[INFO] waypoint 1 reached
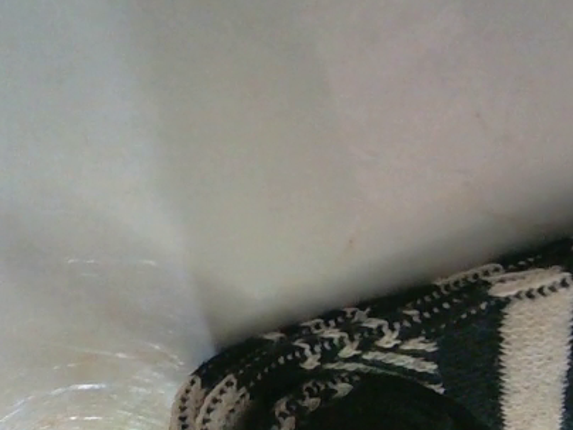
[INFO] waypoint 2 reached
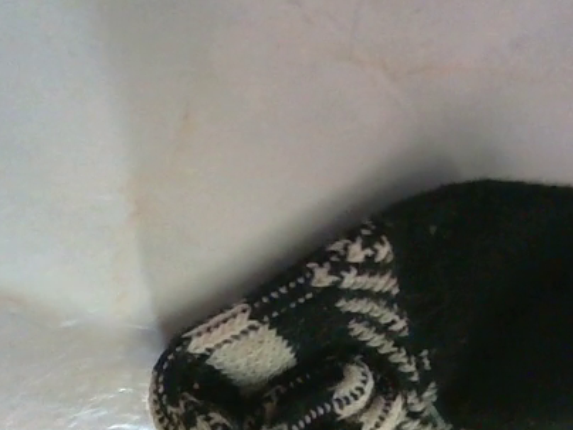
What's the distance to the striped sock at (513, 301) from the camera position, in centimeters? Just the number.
8.8
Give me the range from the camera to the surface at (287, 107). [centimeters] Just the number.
6.6
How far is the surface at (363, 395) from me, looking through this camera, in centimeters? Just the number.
7.8
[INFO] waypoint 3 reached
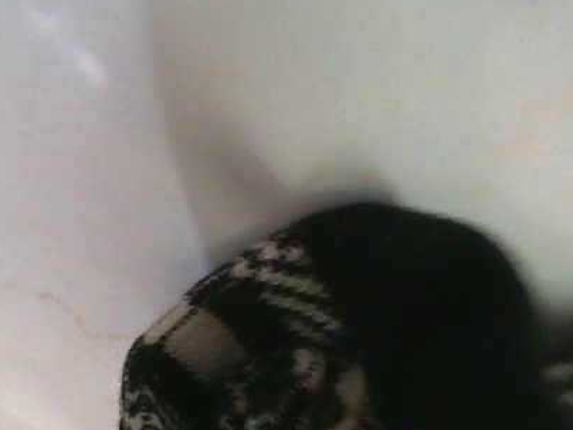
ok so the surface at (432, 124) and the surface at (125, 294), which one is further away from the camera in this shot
surface at (125, 294)
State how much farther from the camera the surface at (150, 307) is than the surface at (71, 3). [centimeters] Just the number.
3.1
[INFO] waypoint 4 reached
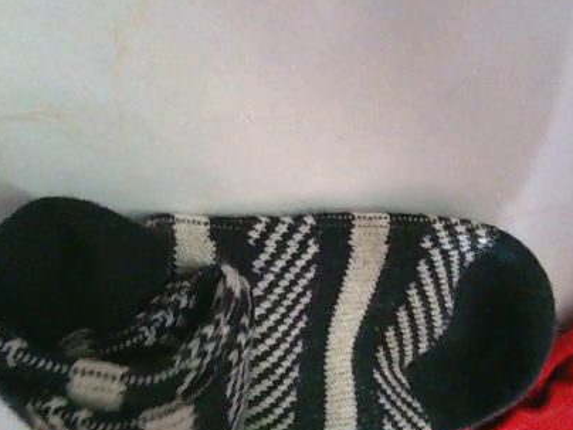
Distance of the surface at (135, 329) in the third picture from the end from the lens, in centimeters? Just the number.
7.8
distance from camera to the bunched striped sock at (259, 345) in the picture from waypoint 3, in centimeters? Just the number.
8.8
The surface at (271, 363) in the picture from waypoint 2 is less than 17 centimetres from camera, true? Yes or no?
yes
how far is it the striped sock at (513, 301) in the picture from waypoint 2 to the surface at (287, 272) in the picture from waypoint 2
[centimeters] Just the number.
3.7
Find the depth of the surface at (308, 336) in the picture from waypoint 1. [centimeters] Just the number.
7.6
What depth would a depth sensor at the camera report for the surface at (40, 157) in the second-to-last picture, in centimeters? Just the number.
8.5
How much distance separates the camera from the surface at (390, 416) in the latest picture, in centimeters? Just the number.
17.4
